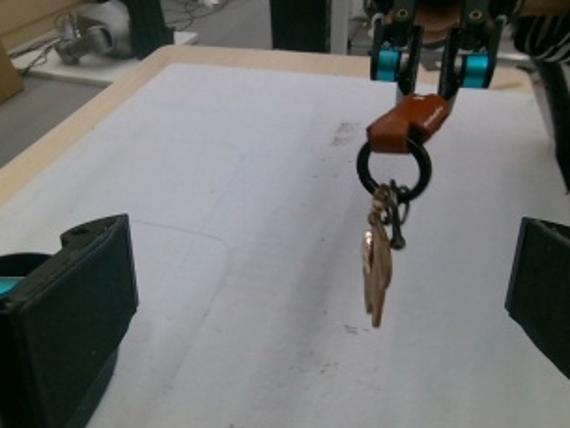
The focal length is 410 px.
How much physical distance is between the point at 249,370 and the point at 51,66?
106.25 inches

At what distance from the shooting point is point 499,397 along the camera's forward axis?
0.777 ft

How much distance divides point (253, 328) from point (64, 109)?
7.160 feet

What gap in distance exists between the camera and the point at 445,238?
0.333m

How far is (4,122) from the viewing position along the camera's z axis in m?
1.968

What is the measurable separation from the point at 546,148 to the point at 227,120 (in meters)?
0.353

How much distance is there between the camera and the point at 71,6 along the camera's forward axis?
2.896 metres

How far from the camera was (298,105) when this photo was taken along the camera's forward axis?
1.667ft

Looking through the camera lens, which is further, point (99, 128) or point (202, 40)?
point (202, 40)

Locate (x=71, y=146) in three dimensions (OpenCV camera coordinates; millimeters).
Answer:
(-239, -76, 448)

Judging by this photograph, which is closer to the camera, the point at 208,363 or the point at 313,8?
the point at 208,363

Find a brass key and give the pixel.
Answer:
(376, 262)

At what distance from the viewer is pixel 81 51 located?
229.4cm

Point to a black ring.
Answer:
(395, 171)

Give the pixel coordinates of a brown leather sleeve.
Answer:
(410, 122)

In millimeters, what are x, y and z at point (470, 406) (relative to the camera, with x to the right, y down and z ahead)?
(106, 110, 233)

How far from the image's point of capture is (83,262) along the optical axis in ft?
0.229

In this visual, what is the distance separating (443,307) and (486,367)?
4.6 centimetres

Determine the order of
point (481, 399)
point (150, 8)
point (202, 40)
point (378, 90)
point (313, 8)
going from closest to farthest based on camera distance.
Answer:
1. point (481, 399)
2. point (378, 90)
3. point (150, 8)
4. point (313, 8)
5. point (202, 40)

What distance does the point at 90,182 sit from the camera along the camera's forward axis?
39.8 cm
